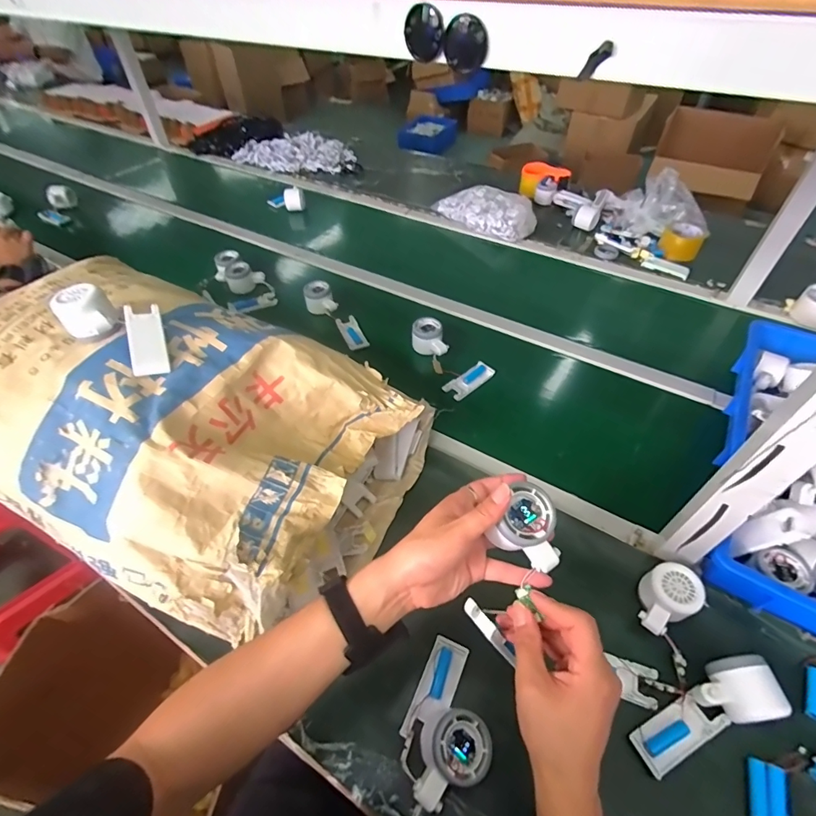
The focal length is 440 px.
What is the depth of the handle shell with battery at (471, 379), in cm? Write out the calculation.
Opposite edges: (445, 392), (485, 364)
Physical size ≈ 9.2 cm
Size in the image = √((485 − 445)² + (392 − 364)²) = 49 px
Distance = focal length × physical size ÷ size in the image = 440 × 9.2 ÷ 49 = 82.6 cm
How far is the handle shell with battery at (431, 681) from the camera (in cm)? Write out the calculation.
Opposite edges: (447, 638), (406, 739)
Physical size ≈ 12.0 cm
Size in the image = √((447 − 406)² + (739 − 638)²) = 109 px
Distance = focal length × physical size ÷ size in the image = 440 × 12.0 ÷ 109 = 48.4 cm
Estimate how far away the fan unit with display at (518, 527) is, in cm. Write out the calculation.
Opposite edges: (488, 529), (557, 565)
Physical size ≈ 7.3 cm
Size in the image = √((557 − 488)² + (565 − 529)²) = 78 px
Distance = focal length × physical size ÷ size in the image = 440 × 7.3 ÷ 78 = 41.2 cm
